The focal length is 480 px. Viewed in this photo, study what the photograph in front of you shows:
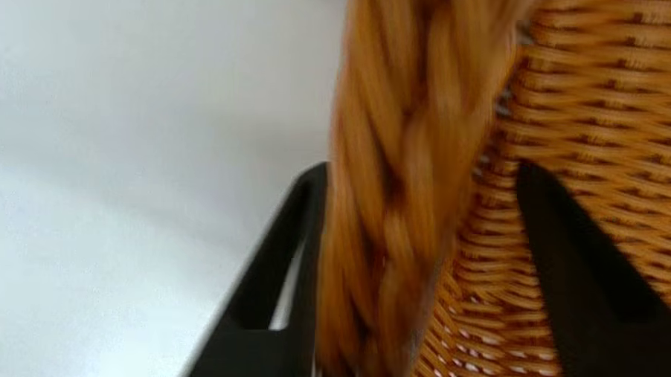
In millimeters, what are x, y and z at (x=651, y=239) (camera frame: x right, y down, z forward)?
(107, 17, 150)

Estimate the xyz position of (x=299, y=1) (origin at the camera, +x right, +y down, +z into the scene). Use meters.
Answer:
(-0.009, -0.051, 0.134)

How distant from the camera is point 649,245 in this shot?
0.151 meters

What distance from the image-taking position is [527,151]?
141 millimetres

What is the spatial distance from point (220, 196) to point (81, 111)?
1.93 inches

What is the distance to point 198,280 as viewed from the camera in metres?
0.198

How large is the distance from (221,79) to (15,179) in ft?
0.275

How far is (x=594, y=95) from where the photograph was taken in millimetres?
131

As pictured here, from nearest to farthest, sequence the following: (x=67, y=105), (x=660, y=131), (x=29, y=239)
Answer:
1. (x=660, y=131)
2. (x=67, y=105)
3. (x=29, y=239)

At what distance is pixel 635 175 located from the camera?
0.465 feet

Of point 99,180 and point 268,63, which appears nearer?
point 268,63

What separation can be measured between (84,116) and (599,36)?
0.155m

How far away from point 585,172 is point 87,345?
21.8cm

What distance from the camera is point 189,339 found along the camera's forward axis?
0.219 metres

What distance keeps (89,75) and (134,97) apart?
13 millimetres

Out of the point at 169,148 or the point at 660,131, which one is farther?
the point at 169,148

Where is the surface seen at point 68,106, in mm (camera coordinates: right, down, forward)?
(-81, -25, 158)

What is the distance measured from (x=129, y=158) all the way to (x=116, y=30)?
0.043m

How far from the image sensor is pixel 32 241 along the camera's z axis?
191 mm

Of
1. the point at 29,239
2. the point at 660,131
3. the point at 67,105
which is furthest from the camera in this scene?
the point at 29,239

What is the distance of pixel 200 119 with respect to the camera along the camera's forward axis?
0.157m

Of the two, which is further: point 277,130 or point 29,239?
point 29,239

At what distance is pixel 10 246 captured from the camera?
0.634ft
